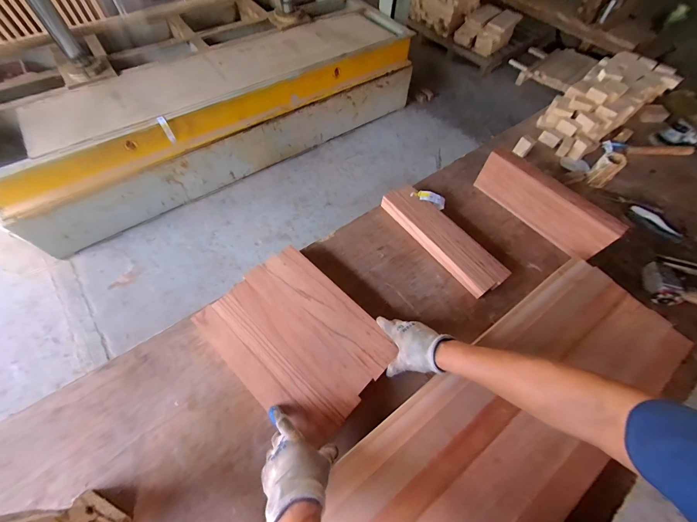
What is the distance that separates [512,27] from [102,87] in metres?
2.379

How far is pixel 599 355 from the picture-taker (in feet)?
2.084

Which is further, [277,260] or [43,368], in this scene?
[43,368]

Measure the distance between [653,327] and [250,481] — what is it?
2.816ft

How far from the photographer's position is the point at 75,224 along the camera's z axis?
4.863 ft

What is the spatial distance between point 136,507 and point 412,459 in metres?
0.497

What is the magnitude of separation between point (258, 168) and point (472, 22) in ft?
5.732

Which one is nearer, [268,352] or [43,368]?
[268,352]

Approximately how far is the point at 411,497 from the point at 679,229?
95.9cm

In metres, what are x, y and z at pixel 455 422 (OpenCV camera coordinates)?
(0.189, 0.286, 0.523)

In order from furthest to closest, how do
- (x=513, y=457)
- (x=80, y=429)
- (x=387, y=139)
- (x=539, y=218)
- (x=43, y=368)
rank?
1. (x=387, y=139)
2. (x=43, y=368)
3. (x=539, y=218)
4. (x=80, y=429)
5. (x=513, y=457)

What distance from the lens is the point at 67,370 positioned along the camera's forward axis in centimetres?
131.8

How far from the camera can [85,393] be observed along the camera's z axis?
603 millimetres

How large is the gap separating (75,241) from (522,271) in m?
2.030

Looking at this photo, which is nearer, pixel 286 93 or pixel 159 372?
pixel 159 372

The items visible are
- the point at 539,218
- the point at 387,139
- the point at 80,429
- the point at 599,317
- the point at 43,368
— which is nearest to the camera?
the point at 80,429

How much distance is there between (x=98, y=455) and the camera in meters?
0.558

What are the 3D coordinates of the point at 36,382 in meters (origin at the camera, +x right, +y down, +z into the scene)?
(-1.374, 0.535, 1.303)

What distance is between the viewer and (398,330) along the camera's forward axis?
0.588 metres

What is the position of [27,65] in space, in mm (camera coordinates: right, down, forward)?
(-1787, -1093, 1649)

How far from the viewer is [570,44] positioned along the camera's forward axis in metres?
1.768

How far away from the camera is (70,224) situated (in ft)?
4.829

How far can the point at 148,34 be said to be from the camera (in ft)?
6.044
